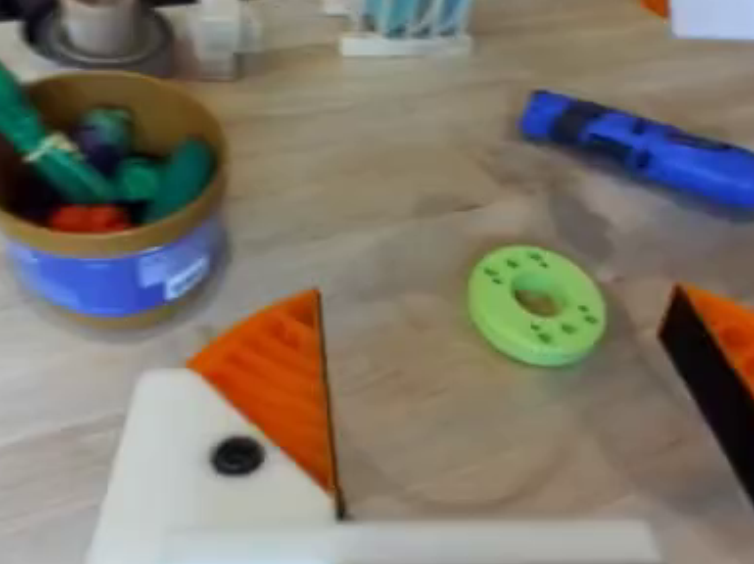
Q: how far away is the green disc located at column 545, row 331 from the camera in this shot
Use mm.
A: I'd say 444 mm.
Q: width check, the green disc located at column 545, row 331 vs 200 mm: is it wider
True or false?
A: false
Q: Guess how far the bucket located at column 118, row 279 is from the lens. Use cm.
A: 37.6 cm.
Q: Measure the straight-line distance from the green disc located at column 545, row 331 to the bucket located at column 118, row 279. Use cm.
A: About 25.6 cm, straight-line.
